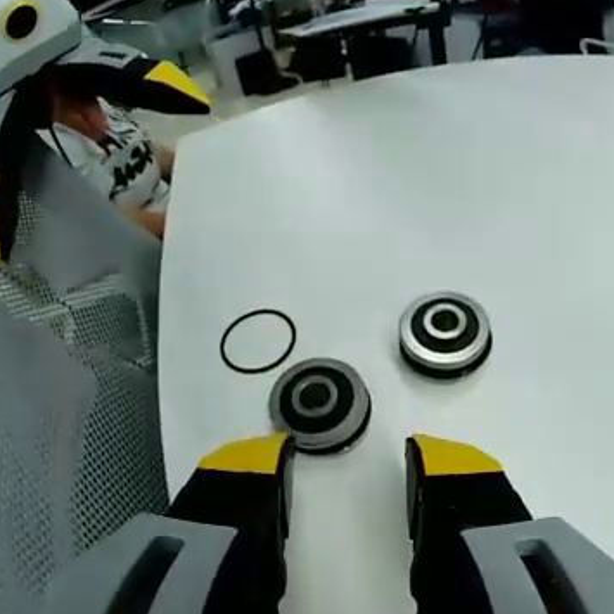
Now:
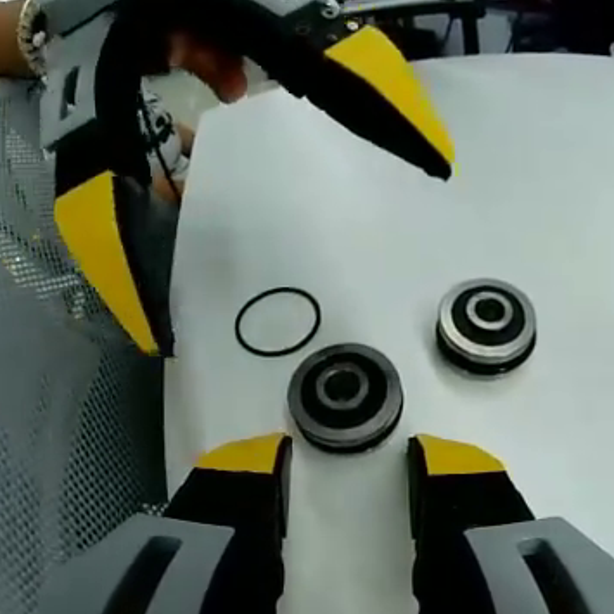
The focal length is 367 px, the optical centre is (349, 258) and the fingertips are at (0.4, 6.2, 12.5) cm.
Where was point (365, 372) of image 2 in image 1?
[334, 383]
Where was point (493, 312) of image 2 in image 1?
[449, 322]
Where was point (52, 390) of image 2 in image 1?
[55, 412]
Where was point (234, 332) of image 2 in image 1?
[219, 353]
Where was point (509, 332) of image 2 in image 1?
[464, 340]
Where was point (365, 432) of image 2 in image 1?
[336, 436]
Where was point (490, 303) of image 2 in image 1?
[445, 314]
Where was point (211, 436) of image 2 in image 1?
[204, 447]
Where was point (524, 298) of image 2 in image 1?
[478, 307]
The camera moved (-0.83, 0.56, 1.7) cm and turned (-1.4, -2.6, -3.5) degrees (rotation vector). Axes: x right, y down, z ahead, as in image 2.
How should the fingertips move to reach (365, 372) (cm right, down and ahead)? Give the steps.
In image 1: (334, 383)
Lens distortion: small
Without the rotation = (334, 383) rotated by (1.4, 2.6, 3.5) degrees = (343, 372)
Parallax in x = 343 − 365 = -22 px
Pixels from centre = 343 − 349 = -6 px
Depth = (focal length × move right − pixels from centre × move ahead) ÷ parallax = (367 × (-0.83) − (-6) × 1.7) ÷ (-22) = (-304.61 − (-10.2)) ÷ (-22) = -294.41 ÷ (-22) = 13.4 cm
Right of the camera = (x − centre x) × depth ÷ focal length = (365 − 349) × 13.4 ÷ 367 = 0.6 cm
Down from the camera = (y − centre y) × depth ÷ focal length = (372 − 258) × 13.4 ÷ 367 = 4.2 cm
From the fingertips = (right, down, depth) − fingertips = (0.6, 4.2, 13.4) − (0.4, 6.2, 12.5) = (0.2, -2.0, 0.9) cm
If I closed now, would that point be between the fingertips? no
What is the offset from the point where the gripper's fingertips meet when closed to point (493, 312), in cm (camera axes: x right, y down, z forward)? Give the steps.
In image 1: (449, 322)
Lens distortion: too large to triangulate
Depth by eye ≈ 14.2 cm
Right of the camera ≈ 6.0 cm
Down from the camera ≈ 2.2 cm
From the fingertips = (right, down, depth) − fingertips = (6.0, 2.2, 14.2) − (0.4, 6.2, 12.5) = (5.6, -4.0, 1.7) cm
If I closed now, would that point be between the fingertips? no
